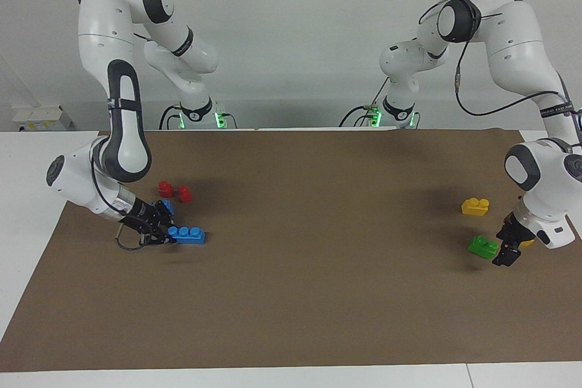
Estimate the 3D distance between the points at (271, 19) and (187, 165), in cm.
85.1
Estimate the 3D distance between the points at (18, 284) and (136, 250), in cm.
30.4
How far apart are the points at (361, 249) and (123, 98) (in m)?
0.71
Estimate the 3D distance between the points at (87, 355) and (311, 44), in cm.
152.2
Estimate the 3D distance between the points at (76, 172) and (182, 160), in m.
0.46
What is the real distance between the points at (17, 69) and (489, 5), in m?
2.08
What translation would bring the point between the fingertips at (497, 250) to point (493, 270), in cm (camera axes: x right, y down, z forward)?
-0.5, 5.8, 1.2
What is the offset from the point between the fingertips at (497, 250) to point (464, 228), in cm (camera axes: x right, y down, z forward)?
-4.8, -5.2, 8.8
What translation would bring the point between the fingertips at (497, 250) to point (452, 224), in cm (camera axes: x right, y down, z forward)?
-8.1, -6.4, 9.7
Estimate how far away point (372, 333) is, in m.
0.83
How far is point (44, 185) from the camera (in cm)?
107.4
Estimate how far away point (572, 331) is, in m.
0.84
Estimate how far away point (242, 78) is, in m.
1.77
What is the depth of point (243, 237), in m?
0.98
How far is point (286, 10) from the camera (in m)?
1.50
